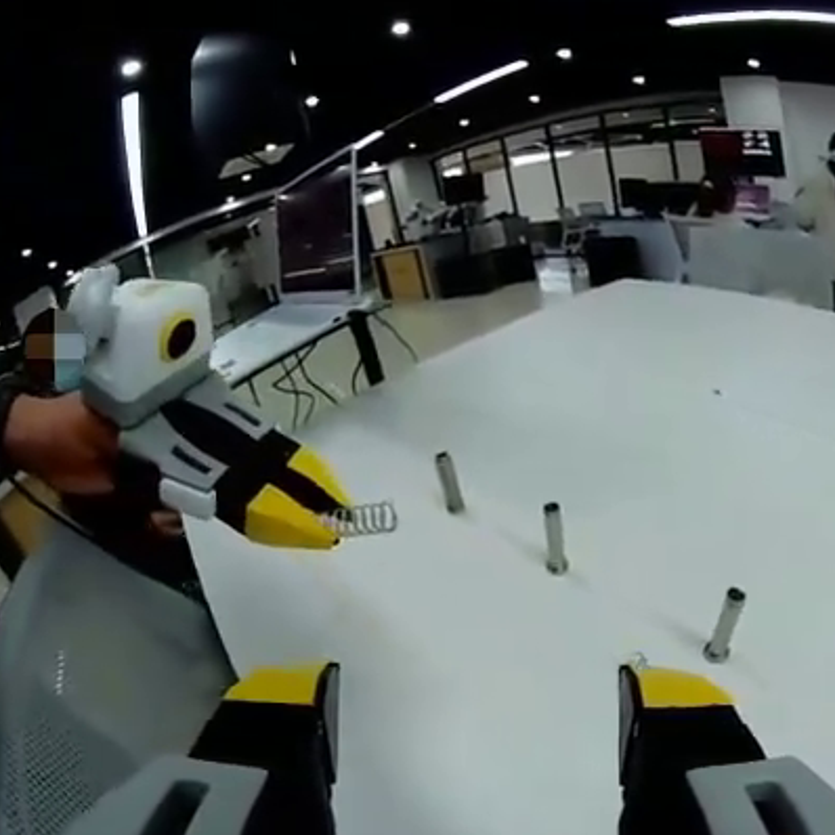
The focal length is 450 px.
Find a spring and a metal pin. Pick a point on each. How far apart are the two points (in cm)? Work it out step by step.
Spring: at (370, 519), depth ≈ 22.3 cm
Metal pin: at (718, 647), depth ≈ 22.0 cm
Offset in the image plane ≈ 21.4 cm
Depth offset = 22.3 - 22.0 = 0.3 cm
Straight-line distance = sqrt(offset in the image plane^2 + depth offset^2) = sqrt(21.4^2 + 0.3^2) = 21.4 cm
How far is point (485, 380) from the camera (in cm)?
64.6
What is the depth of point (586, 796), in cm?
18.0
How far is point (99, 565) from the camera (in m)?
0.264
